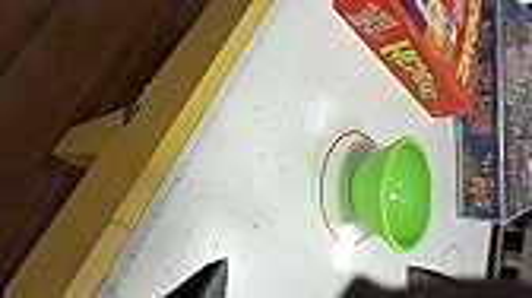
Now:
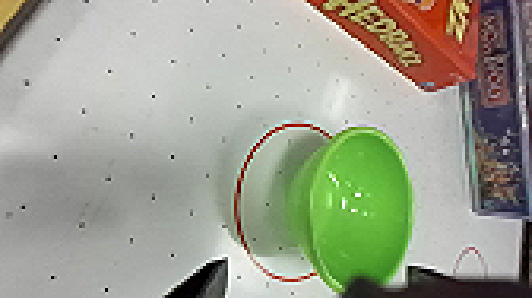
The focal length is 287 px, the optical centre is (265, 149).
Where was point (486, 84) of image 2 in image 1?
[474, 116]
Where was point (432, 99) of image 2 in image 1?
[435, 124]
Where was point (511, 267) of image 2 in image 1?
[479, 266]
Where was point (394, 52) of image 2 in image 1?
[418, 87]
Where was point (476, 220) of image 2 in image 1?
[457, 222]
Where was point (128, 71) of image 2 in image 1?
[276, 86]
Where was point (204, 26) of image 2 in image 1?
[314, 60]
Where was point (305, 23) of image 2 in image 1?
[366, 61]
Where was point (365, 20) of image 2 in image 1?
[405, 63]
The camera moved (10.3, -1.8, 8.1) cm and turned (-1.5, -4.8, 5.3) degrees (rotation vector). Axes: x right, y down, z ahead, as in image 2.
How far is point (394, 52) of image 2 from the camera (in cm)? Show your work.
Same point in image 1: (418, 87)
Lens distortion: small
With the camera's turn undone = (418, 87) rotated by (1.5, 4.8, -5.3) degrees = (444, 60)
Disparity in x = 444 - 394 = 50 px
Pixels from centre = 444 - 265 = 179 px
Depth = (focal length × move right - pixels from centre × move ahead) / disparity = (287 × 10.3 - 179 × 8.1) / 50 = (2956.1 - 1449.9) / 50 = 1506.2 / 50 = 30.1 cm
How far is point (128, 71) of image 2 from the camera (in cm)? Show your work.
Same point in image 1: (276, 86)
Lens distortion: small
With the camera's turn undone = (276, 86) rotated by (1.5, 4.8, -5.3) degrees = (294, 76)
Disparity in x = 294 - 128 = 166 px
Pixels from centre = 294 - 265 = 29 px
Depth = (focal length × move right - pixels from centre × move ahead) / disparity = (287 × 10.3 - 29 × 8.1) / 166 = (2956.1 - 234.9) / 166 = 2721.2 / 166 = 16.4 cm
